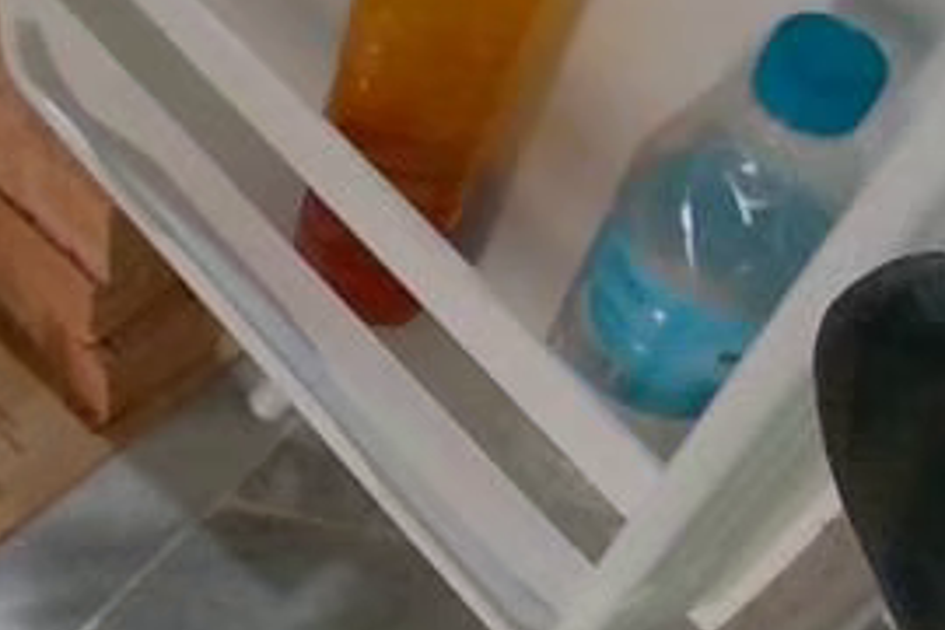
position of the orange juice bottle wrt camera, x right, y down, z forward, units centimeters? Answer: (4.2, -7.3, 41.1)
